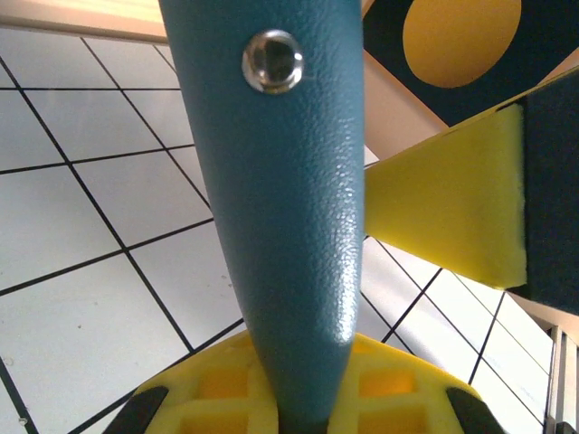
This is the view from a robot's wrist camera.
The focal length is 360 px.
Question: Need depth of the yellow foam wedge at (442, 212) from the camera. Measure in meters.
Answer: I'd estimate 0.074 m.

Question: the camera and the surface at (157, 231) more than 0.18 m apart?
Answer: Yes.

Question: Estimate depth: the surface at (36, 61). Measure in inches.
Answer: Somewhere near 14.6 in.

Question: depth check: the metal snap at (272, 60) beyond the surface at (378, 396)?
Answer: No.

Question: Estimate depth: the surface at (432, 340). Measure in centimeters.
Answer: Depth: 41.3 cm.

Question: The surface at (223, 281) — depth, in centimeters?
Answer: Estimated at 31.9 cm.

